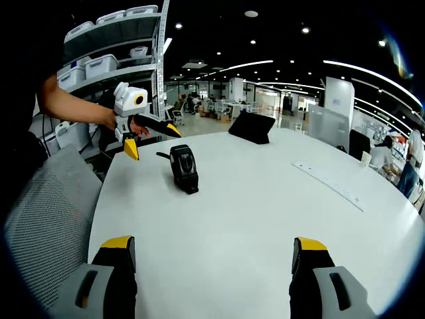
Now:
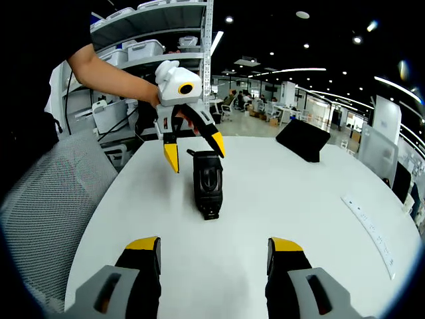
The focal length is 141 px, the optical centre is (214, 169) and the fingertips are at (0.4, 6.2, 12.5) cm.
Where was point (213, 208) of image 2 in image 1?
[193, 184]
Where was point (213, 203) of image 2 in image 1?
[192, 179]
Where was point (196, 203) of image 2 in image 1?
[178, 185]
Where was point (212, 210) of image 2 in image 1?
[192, 185]
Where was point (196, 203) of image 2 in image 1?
[179, 185]
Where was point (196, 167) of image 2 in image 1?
[174, 156]
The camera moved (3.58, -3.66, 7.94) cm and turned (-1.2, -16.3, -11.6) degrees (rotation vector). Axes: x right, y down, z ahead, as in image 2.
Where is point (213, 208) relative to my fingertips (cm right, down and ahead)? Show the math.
Same point in image 1: (193, 184)
Lens distortion: small
With the camera's turn undone = (193, 184) rotated by (1.2, 16.3, 11.6) degrees = (231, 181)
Shift in y = 181 - 208 = -27 px
Pixels from centre = 181 - 169 = 12 px
Depth = (focal length * move down - pixels from centre * move ahead) / shift = (141 * (-3.66) - 12 * 7.94) / (-27) = (-516.06 - 95.28) / (-27) = -611.34 / (-27) = 22.6 cm
Right of the camera ~ -0.2 cm
Down from the camera ~ 6.4 cm
From the fingertips = (right, down, depth) - fingertips = (-0.2, 6.4, 22.6) - (0.4, 6.2, 12.5) = (-0.6, 0.2, 10.1) cm
Between the fingers? no
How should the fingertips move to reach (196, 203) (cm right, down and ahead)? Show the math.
Same point in image 1: (178, 185)
Lens distortion: small
With the camera's turn undone = (178, 185) rotated by (1.2, 16.3, 11.6) degrees = (217, 178)
Shift in y = 178 - 203 = -25 px
Pixels from centre = 178 - 169 = 9 px
Depth = (focal length * move down - pixels from centre * move ahead) / shift = (141 * (-3.66) - 9 * 7.94) / (-25) = (-516.06 - 71.46) / (-25) = -587.52 / (-25) = 23.5 cm
Right of the camera = (x - centre x) * depth / focal length = (196 - 214) * 23.5 / 141 = -3.0 cm
Down from the camera = (y - centre y) * depth / focal length = (203 - 169) * 23.5 / 141 = 5.7 cm
From the fingertips = (right, down, depth) - fingertips = (-3.0, 5.7, 23.5) - (0.4, 6.2, 12.5) = (-3.4, -0.5, 11.0) cm
Between the fingers? no
